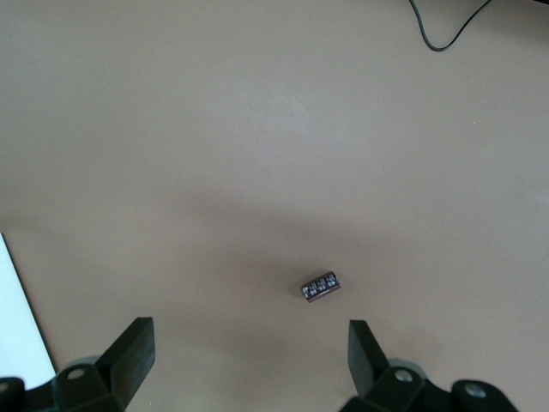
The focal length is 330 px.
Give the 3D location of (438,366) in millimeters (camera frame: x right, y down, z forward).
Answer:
(294, 288, 597)

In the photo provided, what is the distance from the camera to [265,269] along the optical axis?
0.583 metres

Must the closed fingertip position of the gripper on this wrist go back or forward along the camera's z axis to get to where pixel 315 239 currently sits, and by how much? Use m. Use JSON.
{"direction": "forward", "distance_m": 0.409}

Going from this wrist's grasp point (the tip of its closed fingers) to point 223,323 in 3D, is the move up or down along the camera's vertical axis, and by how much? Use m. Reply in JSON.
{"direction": "down", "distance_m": 0.150}

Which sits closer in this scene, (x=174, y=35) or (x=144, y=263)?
(x=174, y=35)

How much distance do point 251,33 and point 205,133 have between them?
177mm

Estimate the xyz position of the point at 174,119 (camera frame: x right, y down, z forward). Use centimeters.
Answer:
(-17.0, -14.6, 55.3)

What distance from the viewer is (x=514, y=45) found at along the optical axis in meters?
0.518

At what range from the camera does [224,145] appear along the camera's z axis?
556 millimetres

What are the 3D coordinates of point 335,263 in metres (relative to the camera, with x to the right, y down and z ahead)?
(0.103, 0.098, 0.577)

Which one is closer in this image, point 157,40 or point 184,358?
point 157,40

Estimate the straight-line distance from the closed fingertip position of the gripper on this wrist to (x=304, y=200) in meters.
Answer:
0.410

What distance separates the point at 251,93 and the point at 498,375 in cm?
66.3

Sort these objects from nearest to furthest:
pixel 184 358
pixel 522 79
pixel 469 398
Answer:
pixel 469 398 < pixel 522 79 < pixel 184 358

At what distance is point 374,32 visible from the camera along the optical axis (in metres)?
0.523

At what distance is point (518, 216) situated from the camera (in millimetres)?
554

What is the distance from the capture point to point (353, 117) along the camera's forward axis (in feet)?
1.778

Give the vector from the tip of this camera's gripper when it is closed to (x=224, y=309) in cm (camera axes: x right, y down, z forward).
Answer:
(-8.3, 12.4, 43.3)

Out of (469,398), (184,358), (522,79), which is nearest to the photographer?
(469,398)

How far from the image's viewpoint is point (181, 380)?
2.034 ft

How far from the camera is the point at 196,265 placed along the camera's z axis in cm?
58.7

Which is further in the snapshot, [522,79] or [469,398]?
[522,79]

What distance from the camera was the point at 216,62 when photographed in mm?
538

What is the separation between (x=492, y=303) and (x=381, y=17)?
0.518 meters

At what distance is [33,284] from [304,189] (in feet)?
1.721

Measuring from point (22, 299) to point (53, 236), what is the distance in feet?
0.427

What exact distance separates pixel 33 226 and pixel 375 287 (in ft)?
2.028
